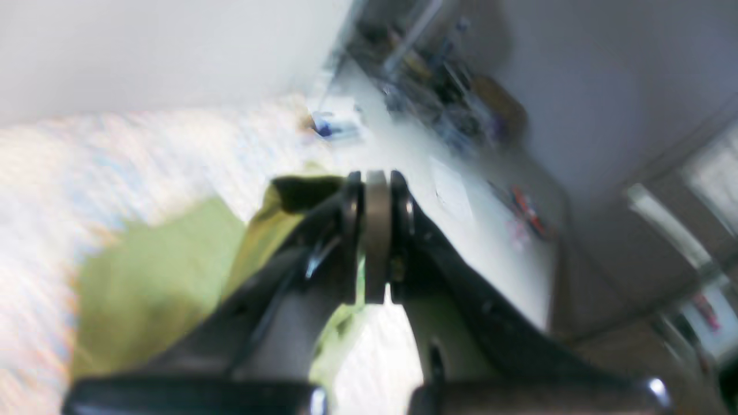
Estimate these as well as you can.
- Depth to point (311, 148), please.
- ~72.0 cm
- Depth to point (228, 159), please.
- ~56.6 cm
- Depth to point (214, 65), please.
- ~51.6 cm
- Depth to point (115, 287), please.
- ~35.5 cm
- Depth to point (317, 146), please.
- ~74.1 cm
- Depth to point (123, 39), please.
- ~40.1 cm
